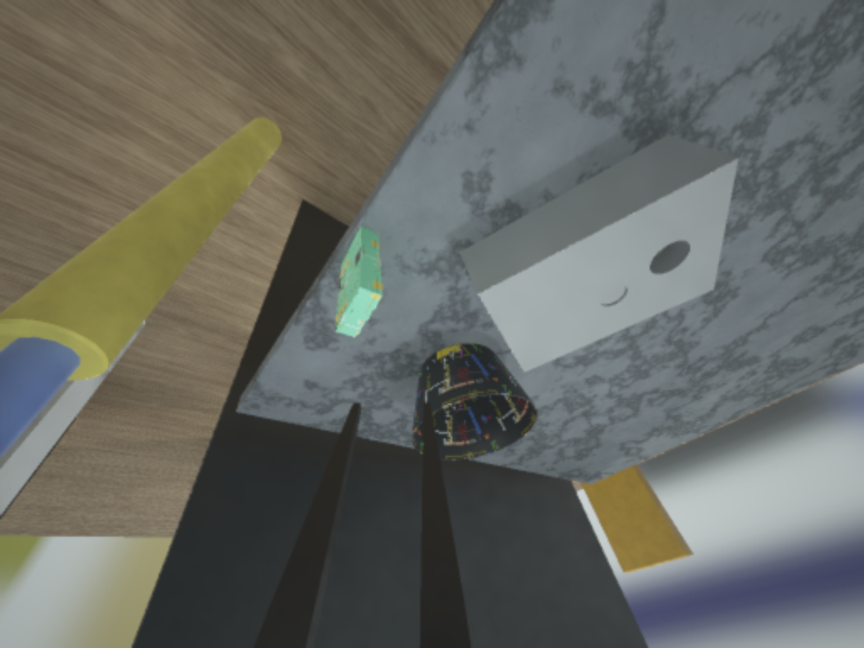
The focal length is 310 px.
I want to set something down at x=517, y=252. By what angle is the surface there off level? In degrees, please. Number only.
90
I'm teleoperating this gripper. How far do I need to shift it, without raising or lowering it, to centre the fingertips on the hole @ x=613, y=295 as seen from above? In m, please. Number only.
0.23
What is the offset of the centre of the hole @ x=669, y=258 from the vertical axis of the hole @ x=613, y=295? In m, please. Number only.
0.05
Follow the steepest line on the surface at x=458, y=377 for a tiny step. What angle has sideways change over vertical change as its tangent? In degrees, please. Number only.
12
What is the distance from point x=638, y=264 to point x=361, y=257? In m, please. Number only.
0.24
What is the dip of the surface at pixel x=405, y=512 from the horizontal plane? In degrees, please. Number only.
90
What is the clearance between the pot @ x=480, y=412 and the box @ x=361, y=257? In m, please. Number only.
0.14
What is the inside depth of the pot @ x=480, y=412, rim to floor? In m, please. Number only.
0.09
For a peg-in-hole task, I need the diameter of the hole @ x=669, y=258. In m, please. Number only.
0.03
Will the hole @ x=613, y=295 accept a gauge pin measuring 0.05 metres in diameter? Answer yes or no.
No.
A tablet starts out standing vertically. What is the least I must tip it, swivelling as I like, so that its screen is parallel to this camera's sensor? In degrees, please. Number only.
46
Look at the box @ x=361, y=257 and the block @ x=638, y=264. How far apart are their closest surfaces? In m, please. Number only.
0.09
